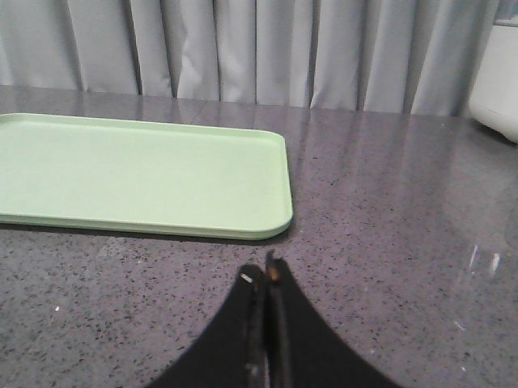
> Would you say the green tray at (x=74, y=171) is less than 50 cm from the gripper's fingertips? Answer yes or no.
Yes
